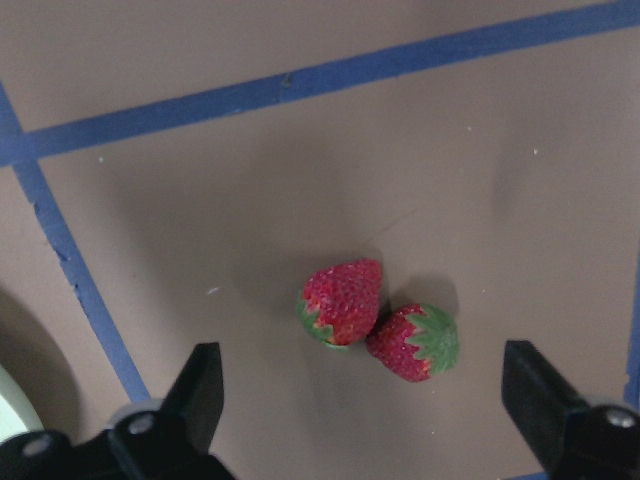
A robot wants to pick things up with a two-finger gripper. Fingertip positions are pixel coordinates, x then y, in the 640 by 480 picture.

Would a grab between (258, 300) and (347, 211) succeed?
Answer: No

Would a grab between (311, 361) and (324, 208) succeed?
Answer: Yes

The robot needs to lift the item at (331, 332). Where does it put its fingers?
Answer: [[326, 361], [348, 208]]

